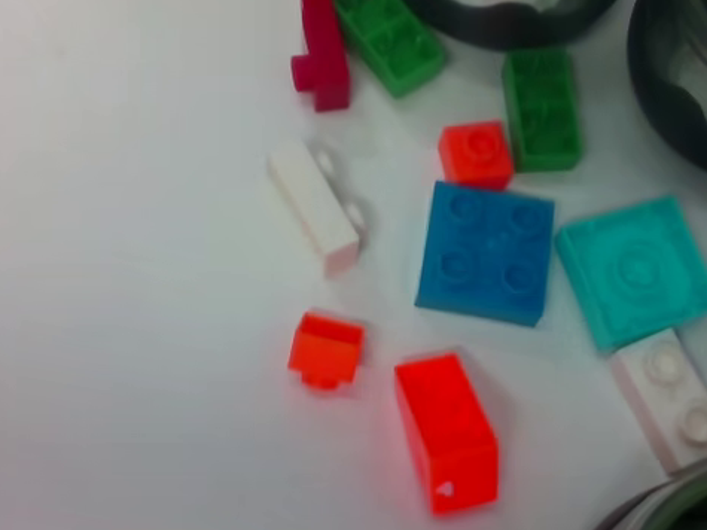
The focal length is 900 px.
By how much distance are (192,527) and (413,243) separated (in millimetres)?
87

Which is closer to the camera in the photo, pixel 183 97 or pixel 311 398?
pixel 311 398

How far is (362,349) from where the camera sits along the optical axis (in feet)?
0.724

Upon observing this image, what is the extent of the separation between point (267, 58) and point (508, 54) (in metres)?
0.064

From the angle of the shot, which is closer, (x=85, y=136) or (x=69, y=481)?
(x=69, y=481)

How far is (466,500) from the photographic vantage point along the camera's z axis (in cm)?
19.9

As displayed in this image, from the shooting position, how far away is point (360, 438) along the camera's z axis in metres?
0.213

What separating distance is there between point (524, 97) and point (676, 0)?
0.044 meters

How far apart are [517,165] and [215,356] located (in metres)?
0.092

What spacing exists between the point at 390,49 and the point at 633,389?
0.349 ft

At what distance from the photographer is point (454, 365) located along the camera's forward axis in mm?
211

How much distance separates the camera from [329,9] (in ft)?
0.783

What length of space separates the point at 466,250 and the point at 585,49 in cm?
7.6

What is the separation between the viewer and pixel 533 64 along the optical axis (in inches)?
9.38

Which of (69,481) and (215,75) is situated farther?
(215,75)

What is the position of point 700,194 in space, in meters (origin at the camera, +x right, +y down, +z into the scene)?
(0.093, -0.019, 0.240)

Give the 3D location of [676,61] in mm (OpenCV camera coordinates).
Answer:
(78, -49, 216)

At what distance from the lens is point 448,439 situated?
0.197 meters

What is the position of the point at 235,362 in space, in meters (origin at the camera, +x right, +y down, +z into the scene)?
(-0.028, 0.023, 0.218)

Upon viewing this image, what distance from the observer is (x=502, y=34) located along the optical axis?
0.769 ft

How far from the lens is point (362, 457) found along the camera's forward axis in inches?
8.33
